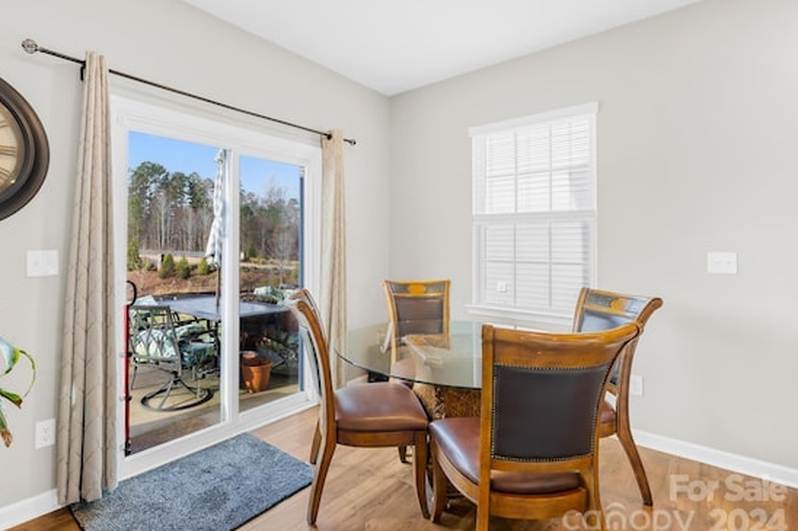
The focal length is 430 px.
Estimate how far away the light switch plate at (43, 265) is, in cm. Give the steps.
Endpoints: (26, 263), (59, 263)
True size ≈ 16.5 cm
Size in the image = 59 − 26 = 33 px
Distance = focal length × true size ÷ size in the image = 430 × 16.5 ÷ 33 = 215.0 cm
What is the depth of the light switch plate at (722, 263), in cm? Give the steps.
Endpoints: (706, 263), (737, 263)
True size ≈ 19.1 cm
Size in the image = 737 − 706 = 31 px
Distance = focal length × true size ÷ size in the image = 430 × 19.1 ÷ 31 = 264.9 cm
